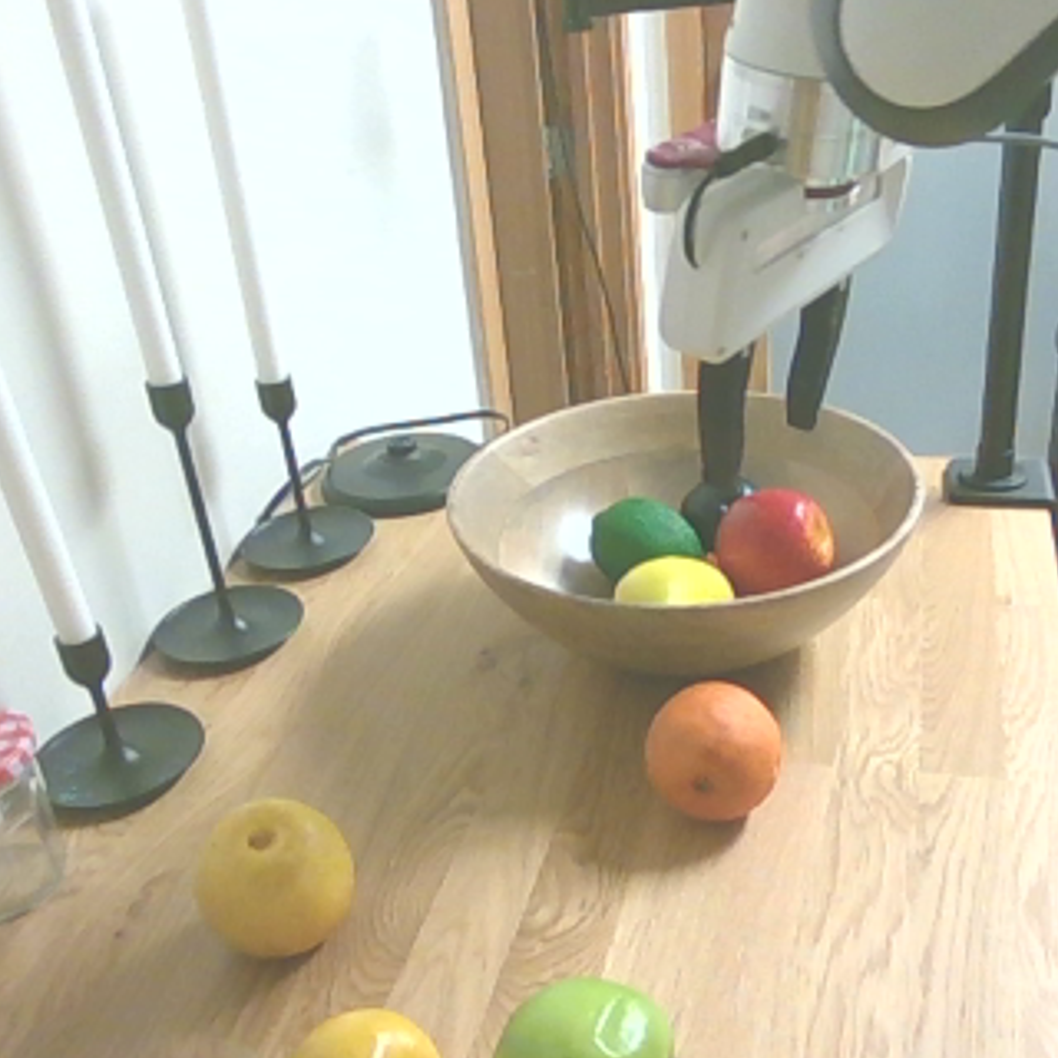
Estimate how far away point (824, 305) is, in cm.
74.1
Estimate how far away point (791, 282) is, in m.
0.667
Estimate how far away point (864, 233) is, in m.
0.719
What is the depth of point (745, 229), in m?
0.604
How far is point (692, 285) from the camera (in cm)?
61.6
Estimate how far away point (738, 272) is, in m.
0.616
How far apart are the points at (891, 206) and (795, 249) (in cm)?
11.1
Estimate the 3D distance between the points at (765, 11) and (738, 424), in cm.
20.6
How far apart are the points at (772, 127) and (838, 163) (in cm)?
3.6
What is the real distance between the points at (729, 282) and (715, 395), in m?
0.092
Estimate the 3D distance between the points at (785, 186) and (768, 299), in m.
0.056
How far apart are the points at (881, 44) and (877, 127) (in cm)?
4.1
